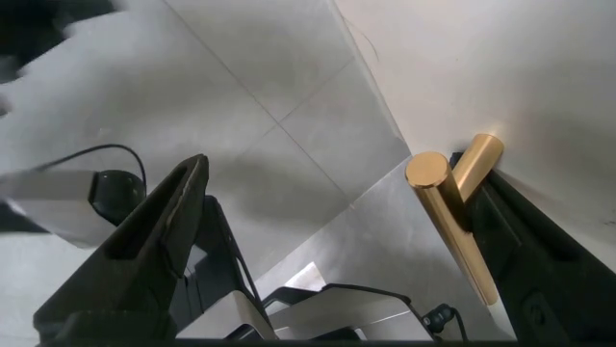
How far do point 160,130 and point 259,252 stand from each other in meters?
0.45

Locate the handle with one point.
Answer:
(457, 208)

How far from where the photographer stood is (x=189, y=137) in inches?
24.87

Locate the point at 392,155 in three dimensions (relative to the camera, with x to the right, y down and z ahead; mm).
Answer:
(230, -45, 848)

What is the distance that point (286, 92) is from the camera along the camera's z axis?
637 mm

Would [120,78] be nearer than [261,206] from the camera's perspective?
Yes

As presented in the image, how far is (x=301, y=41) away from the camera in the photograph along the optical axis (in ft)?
1.92

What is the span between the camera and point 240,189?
75.8 centimetres

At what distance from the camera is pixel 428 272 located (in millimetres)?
695

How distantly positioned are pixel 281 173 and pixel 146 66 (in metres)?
0.36

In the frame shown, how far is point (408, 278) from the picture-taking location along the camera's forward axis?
0.71 metres

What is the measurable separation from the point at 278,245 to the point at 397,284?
34.9 centimetres

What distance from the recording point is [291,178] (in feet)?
2.59

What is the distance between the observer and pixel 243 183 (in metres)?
0.75

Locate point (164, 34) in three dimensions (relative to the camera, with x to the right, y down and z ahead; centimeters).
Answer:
(-23.0, -22.4, 50.8)

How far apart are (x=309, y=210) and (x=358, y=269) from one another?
0.20 metres

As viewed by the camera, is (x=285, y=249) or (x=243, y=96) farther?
(x=285, y=249)

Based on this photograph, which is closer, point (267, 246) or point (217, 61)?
point (217, 61)
